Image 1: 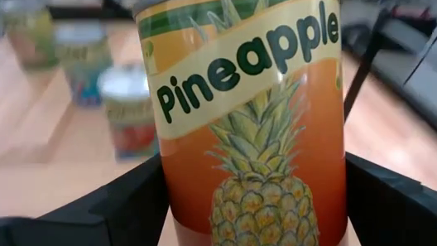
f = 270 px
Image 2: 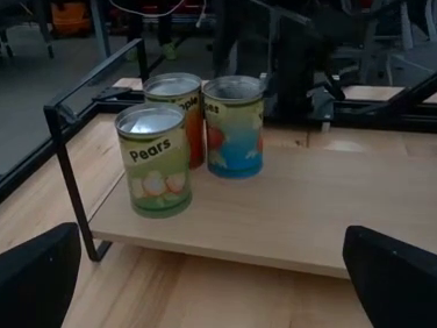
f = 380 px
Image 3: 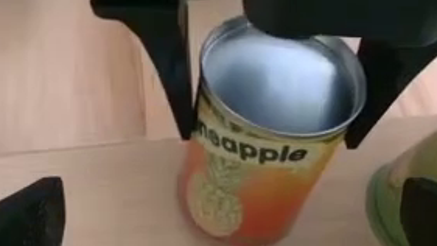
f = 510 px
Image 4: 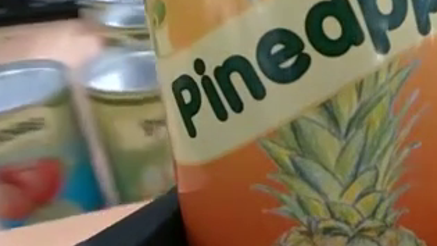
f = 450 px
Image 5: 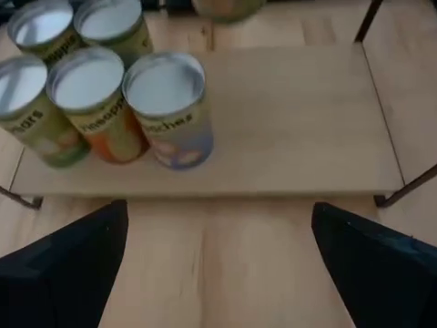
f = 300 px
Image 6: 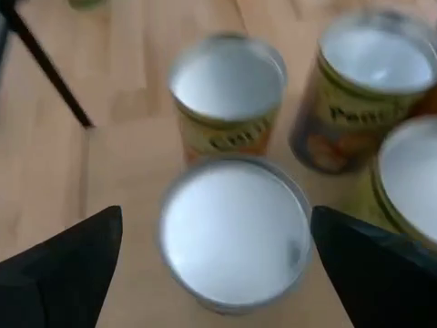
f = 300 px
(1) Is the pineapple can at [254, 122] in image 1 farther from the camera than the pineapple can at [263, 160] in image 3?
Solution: no
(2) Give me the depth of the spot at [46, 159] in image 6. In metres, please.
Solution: 0.306 m
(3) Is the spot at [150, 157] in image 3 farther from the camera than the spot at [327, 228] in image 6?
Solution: yes
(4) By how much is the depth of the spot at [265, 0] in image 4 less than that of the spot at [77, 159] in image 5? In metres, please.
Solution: 0.241 m
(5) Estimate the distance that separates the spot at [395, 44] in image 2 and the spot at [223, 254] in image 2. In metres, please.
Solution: 3.240 m
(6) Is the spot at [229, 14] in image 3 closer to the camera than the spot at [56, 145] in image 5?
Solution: no
